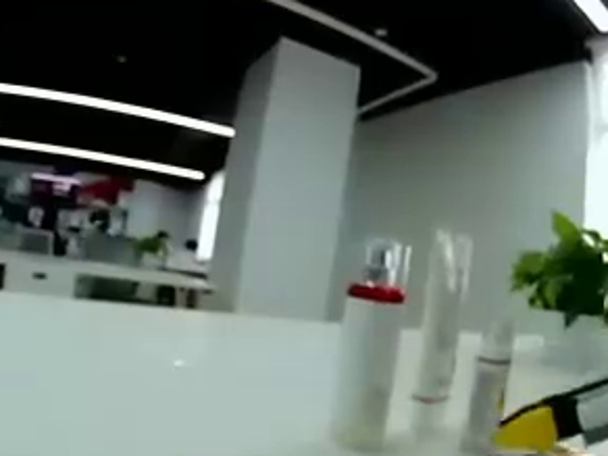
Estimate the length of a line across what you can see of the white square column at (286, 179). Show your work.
Physical size ~ 92.5 cm
Opposite edges: (225, 170), (345, 188)
Apparent size = sqrt((345 - 225)**2 + (188 - 170)**2) = 121 px
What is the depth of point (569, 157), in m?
2.382
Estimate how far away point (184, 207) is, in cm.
519.0
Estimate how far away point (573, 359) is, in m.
0.881
